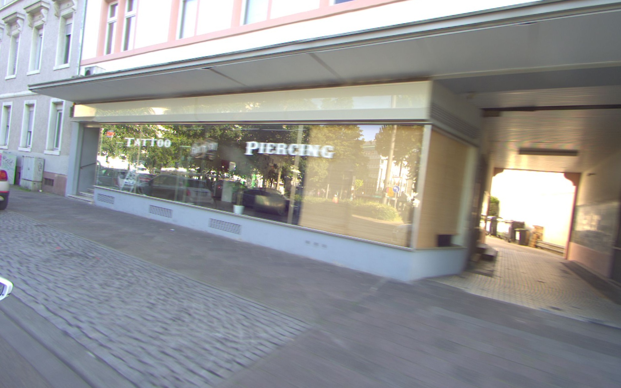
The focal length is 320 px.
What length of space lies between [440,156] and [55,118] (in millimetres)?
15871

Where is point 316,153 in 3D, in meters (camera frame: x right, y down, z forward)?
(0.11, -1.00, 6.77)

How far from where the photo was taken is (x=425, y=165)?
5.69 m

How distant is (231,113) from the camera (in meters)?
7.88

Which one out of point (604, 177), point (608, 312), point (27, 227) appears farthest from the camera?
point (604, 177)

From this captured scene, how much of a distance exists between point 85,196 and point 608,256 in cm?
1723

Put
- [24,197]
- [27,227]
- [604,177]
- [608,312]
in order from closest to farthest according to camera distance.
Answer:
1. [608,312]
2. [27,227]
3. [604,177]
4. [24,197]

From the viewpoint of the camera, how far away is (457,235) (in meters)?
7.11

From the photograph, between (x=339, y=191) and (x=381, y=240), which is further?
(x=339, y=191)

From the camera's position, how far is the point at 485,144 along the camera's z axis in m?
9.05

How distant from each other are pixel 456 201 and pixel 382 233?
6.73 feet

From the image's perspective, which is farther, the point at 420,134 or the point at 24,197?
the point at 24,197

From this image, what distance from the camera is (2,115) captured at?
54.8ft

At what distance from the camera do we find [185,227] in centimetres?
881

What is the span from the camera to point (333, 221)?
21.5ft

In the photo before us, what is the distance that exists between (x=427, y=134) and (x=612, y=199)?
24.7ft

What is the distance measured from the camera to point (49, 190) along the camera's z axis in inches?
528

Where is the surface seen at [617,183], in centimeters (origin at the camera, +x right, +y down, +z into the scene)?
(847, -50, 884)

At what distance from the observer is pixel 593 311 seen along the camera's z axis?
532 cm

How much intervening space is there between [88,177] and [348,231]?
11773mm

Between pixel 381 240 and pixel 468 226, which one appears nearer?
pixel 381 240

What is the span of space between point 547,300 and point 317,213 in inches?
176

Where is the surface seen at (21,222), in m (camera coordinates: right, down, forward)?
(-6.62, 0.44, 7.29)
